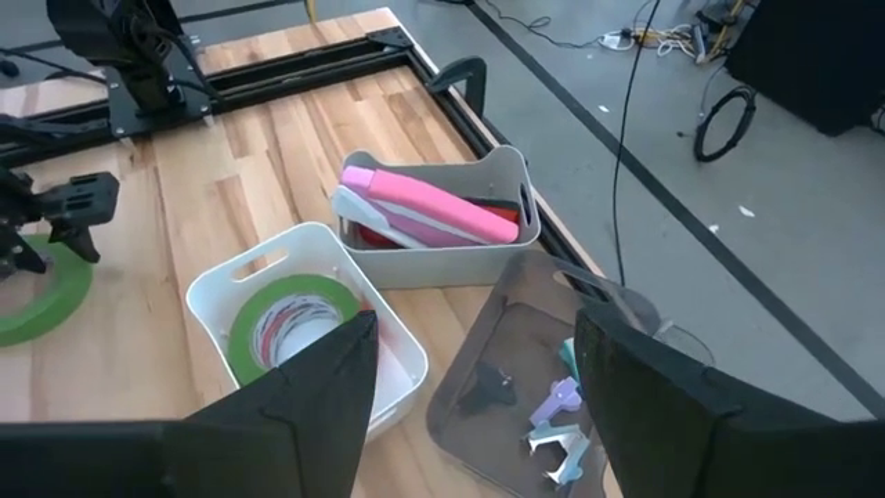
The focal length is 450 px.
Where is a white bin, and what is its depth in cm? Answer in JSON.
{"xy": [318, 256], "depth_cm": 45.3}
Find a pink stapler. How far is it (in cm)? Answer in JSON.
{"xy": [432, 216], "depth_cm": 42.4}
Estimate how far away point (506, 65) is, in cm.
219.2
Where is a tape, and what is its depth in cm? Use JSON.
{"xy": [306, 303], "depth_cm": 42.6}
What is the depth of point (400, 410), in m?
0.367
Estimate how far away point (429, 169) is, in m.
0.514
